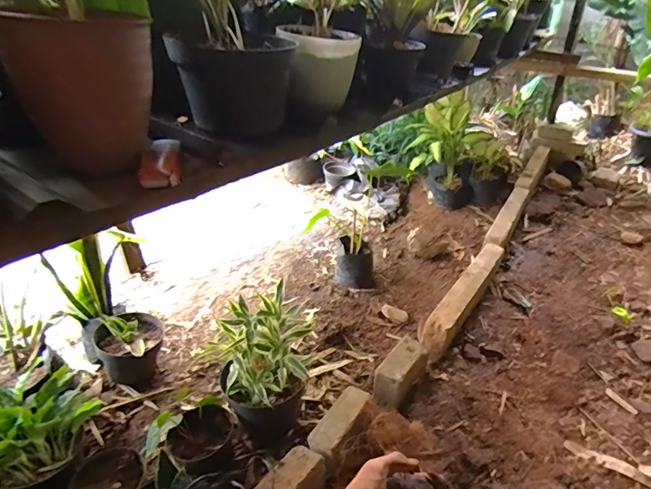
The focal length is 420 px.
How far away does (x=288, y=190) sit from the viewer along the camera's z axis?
7.396 feet

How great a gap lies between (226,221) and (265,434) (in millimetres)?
1198

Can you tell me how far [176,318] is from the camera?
1440 mm

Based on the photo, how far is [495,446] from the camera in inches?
40.65

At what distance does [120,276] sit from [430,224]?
1.343 metres

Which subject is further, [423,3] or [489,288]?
[489,288]

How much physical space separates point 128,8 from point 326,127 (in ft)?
1.212

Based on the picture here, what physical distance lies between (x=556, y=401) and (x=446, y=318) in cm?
38.5

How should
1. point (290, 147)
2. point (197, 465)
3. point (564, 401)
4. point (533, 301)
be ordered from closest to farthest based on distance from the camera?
point (290, 147)
point (197, 465)
point (564, 401)
point (533, 301)

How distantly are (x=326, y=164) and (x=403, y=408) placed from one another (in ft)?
4.788

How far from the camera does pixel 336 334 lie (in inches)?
53.66

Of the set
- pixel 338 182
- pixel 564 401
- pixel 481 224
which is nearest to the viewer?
pixel 564 401

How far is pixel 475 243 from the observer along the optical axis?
1.855 metres

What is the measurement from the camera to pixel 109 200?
555mm

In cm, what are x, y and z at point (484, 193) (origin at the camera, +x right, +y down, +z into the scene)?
(84.8, -26.9, 215.4)

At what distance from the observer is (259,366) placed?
3.378 ft

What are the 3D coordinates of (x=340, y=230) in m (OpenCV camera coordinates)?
(0.072, -0.064, 1.912)

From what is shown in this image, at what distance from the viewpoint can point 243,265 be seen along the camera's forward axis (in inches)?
67.14

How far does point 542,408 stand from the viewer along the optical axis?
1126 mm

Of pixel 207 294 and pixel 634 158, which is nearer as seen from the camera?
pixel 207 294

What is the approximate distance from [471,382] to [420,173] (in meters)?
1.435

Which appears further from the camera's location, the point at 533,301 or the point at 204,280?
the point at 204,280

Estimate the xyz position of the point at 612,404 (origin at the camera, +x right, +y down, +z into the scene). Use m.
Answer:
(0.817, 0.453, 1.121)
